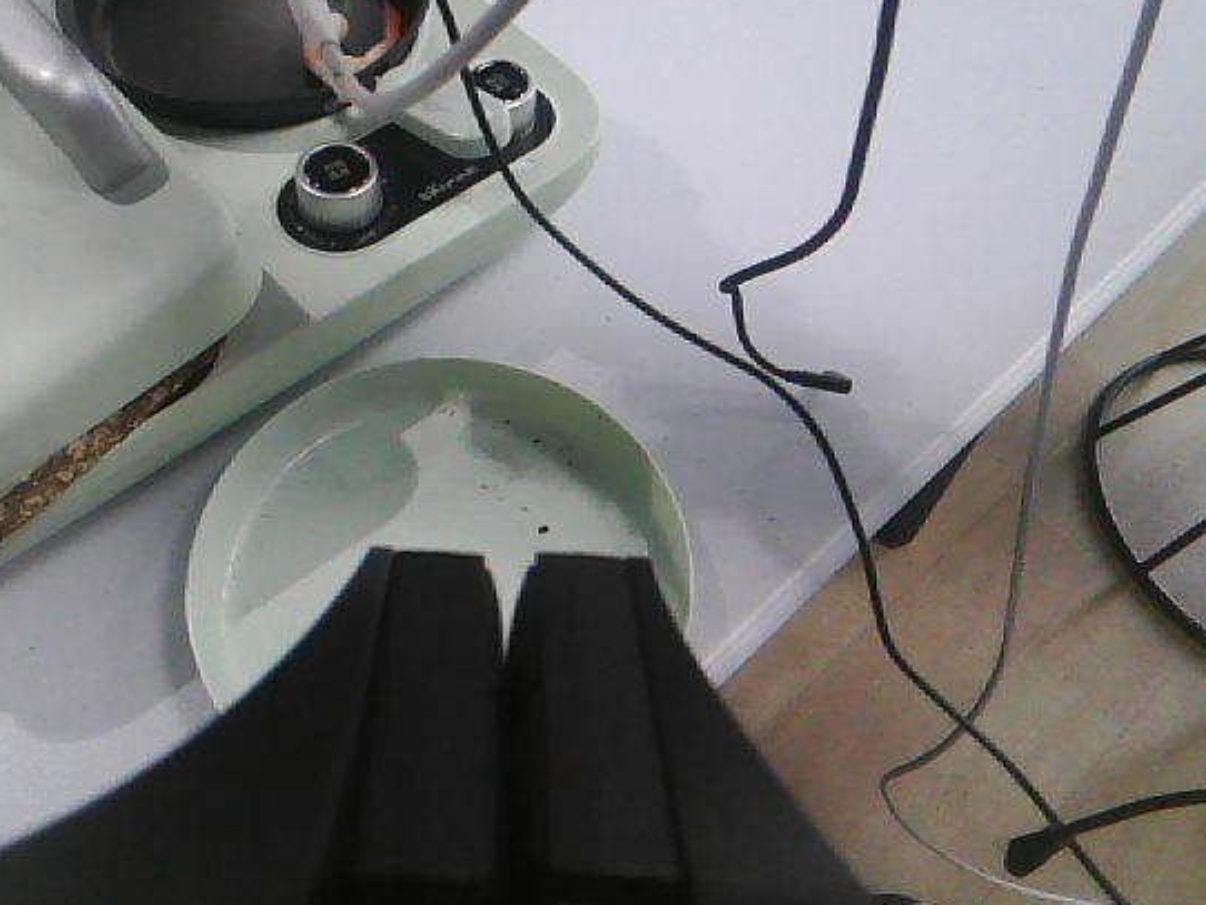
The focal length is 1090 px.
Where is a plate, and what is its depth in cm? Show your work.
Location: (477, 456)
Edges: (191, 557), (660, 473)
Apparent size = √((660 - 191)² + (557 - 473)²) = 476 px
True size ≈ 18.1 cm
Distance = focal length · true size / apparent size = 1090 · 18.1 / 476 = 41.4 cm
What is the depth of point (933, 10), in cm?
63.2
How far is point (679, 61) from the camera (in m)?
0.595
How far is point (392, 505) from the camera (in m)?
0.432
